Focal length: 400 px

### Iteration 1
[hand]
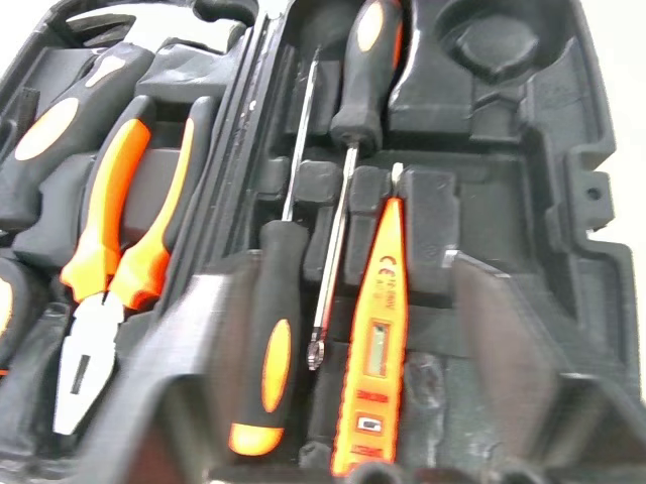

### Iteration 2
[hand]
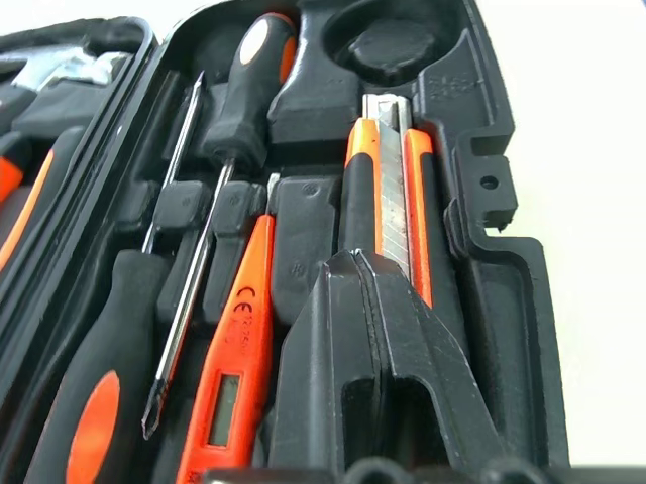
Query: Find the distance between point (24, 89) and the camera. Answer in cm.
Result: 19.3cm
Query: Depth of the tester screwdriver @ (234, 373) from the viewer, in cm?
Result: 10.4cm
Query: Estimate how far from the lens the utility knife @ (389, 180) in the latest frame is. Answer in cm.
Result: 12.7cm
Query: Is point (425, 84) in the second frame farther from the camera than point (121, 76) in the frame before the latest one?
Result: No
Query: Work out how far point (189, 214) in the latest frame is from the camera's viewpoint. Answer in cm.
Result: 13.3cm
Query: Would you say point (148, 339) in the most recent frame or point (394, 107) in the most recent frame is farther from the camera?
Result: Point (394, 107) in the most recent frame
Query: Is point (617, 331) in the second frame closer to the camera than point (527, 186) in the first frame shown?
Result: Yes
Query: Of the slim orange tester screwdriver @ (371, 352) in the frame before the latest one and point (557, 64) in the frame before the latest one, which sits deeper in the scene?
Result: Point (557, 64) in the frame before the latest one
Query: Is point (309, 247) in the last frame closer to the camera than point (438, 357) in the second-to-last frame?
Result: Yes
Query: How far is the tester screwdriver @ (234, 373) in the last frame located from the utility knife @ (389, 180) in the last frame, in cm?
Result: 7.3cm
